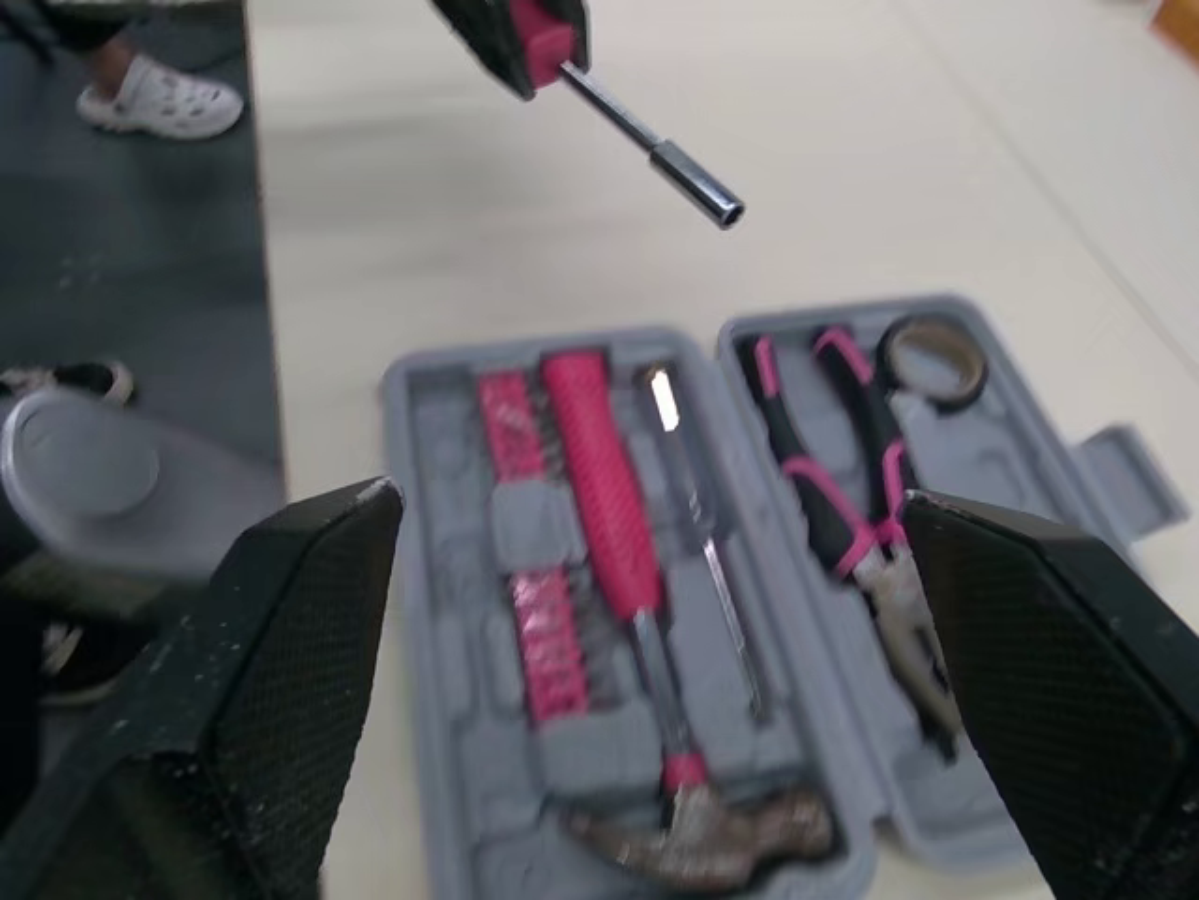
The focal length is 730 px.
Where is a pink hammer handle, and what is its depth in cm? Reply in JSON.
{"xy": [606, 488], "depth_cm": 24.9}
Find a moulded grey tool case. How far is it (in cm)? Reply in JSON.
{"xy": [501, 773], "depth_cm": 20.8}
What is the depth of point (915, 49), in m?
0.434
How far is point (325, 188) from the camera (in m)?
0.338
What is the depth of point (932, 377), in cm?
29.4
